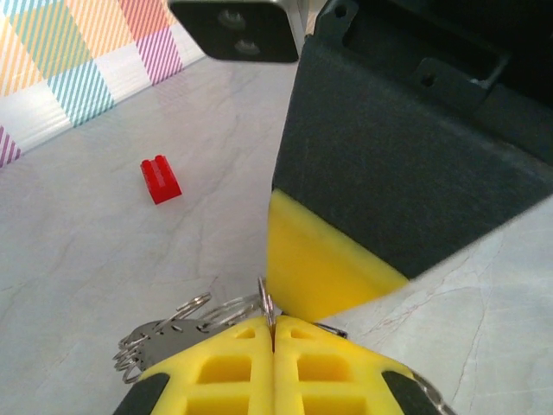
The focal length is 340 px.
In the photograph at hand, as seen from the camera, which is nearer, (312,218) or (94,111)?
(312,218)

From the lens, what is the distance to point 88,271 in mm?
314

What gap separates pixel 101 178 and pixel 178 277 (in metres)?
0.217

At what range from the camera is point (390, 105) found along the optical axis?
0.219 feet

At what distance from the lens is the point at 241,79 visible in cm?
61.2

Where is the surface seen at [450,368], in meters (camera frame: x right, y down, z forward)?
(0.111, 0.099, 0.208)

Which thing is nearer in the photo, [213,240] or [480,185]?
[480,185]

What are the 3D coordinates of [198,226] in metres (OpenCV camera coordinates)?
(-0.073, 0.018, 0.339)

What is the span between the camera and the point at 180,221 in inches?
13.71

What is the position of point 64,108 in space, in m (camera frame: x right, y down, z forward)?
(-0.341, -0.165, 0.553)

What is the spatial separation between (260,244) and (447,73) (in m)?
0.252

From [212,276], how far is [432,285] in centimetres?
17.4

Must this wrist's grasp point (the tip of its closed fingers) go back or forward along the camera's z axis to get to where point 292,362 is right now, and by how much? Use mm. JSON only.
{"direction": "back", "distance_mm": 25}

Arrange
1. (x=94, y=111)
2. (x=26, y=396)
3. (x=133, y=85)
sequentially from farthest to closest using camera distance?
(x=133, y=85) → (x=94, y=111) → (x=26, y=396)

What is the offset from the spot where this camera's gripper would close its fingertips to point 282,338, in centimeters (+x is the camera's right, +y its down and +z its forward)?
(0.2, -0.6, -1.6)

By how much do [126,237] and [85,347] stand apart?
0.379 feet

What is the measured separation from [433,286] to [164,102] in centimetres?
51.0

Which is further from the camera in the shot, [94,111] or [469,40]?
[94,111]

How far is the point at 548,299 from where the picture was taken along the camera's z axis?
0.761ft

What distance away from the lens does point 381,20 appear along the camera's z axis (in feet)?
0.255

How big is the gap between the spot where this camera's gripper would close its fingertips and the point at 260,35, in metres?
0.099

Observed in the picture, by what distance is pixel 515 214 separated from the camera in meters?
0.062

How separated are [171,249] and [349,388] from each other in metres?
0.282

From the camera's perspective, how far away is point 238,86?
0.589 metres

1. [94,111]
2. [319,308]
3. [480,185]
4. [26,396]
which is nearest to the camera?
[480,185]

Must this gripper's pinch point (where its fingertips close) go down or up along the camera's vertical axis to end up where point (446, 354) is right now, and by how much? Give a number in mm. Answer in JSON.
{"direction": "down", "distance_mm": 58}

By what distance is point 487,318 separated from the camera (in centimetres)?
22.8
